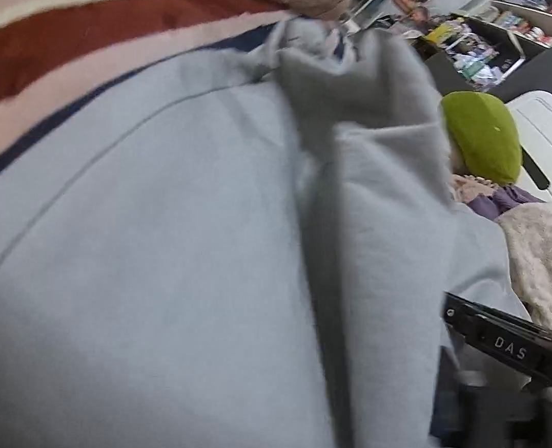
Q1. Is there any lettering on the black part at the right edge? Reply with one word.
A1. Yes

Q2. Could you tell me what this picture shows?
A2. A close, tilted view of a large piece of pale grey fabric with folds in it, with a rounded green object, other soft items and a cluttered area behind it, and part of a black device at the right edge.

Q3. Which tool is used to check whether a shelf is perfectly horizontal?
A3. A spirit level

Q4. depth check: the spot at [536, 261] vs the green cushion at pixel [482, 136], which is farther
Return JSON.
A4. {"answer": "green cushion at pixel [482, 136]"}

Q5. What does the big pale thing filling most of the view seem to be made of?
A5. Soft woven or knitted fabric

